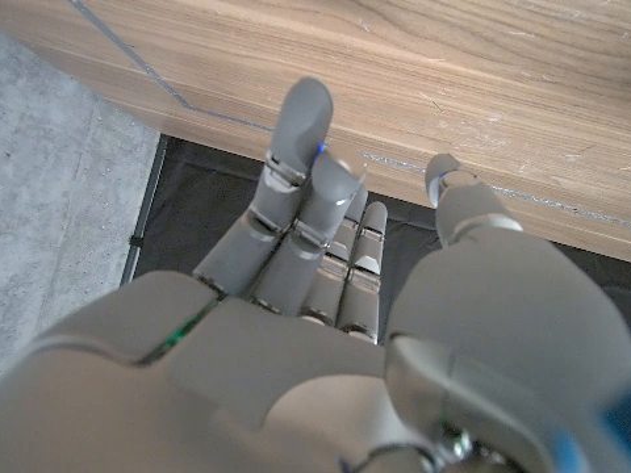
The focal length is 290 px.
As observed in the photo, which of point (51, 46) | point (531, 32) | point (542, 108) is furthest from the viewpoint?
point (51, 46)

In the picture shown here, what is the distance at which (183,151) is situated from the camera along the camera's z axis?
80.5 cm

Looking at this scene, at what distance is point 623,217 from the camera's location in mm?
414

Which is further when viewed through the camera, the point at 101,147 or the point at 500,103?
the point at 101,147

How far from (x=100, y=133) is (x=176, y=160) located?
0.17m

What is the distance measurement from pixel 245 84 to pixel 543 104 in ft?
1.05

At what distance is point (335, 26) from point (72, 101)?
23.13 inches

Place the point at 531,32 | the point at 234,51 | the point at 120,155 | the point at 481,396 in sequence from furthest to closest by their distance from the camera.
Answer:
1. the point at 120,155
2. the point at 234,51
3. the point at 531,32
4. the point at 481,396

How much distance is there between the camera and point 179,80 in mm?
431

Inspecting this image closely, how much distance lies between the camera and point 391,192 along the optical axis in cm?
67.6

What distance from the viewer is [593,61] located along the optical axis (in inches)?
7.23

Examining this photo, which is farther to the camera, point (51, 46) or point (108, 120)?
point (108, 120)

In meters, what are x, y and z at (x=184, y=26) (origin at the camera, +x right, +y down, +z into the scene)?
(-0.124, -0.186, 0.300)

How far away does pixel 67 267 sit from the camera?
2.156ft

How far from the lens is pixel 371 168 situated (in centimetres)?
55.2

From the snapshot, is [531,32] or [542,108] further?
[542,108]

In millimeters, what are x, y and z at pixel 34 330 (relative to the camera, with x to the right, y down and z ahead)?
(-548, 173, 620)

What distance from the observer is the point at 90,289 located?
0.72 metres

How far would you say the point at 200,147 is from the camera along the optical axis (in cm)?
79.4

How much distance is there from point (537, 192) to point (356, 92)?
0.32 m

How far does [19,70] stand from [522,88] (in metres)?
0.69

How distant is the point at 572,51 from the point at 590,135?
0.384ft

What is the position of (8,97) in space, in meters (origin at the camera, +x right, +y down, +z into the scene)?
(-0.462, -0.193, 0.492)
